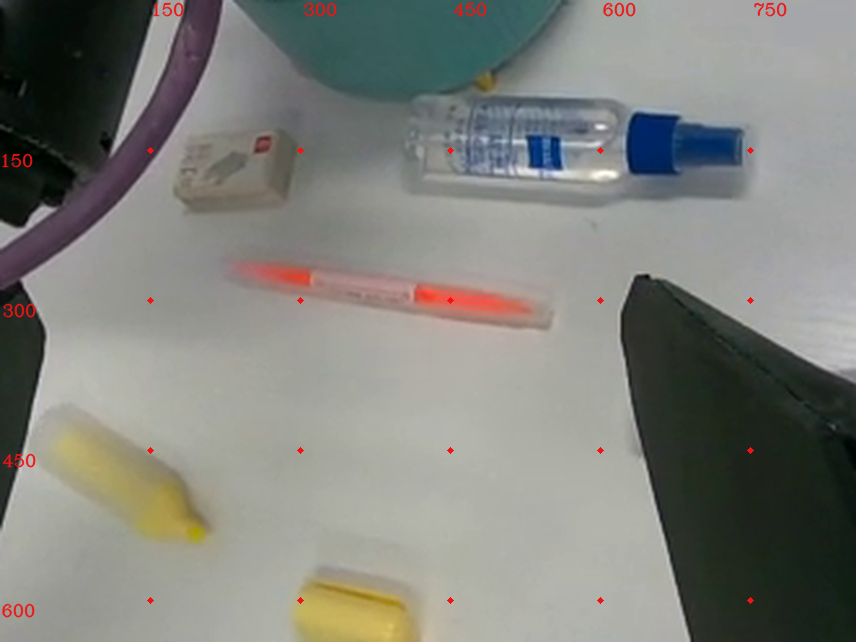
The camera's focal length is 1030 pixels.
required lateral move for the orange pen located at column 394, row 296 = right
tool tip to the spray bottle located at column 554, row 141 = 24.0 centimetres
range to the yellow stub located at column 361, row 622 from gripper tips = 22.2 centimetres
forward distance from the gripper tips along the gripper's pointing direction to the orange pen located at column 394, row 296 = 14.2 centimetres
